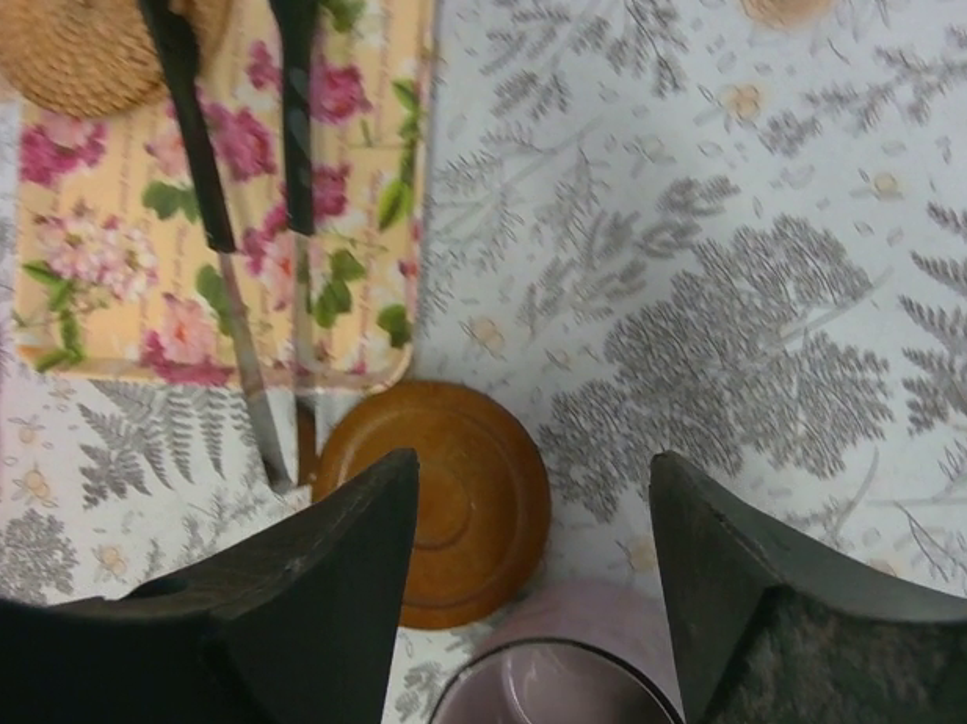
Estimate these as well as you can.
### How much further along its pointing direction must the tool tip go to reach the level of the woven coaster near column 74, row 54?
0.247 m

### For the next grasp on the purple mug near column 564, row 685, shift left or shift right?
right

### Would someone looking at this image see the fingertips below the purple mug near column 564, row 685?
no

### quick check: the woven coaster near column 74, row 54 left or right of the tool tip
left

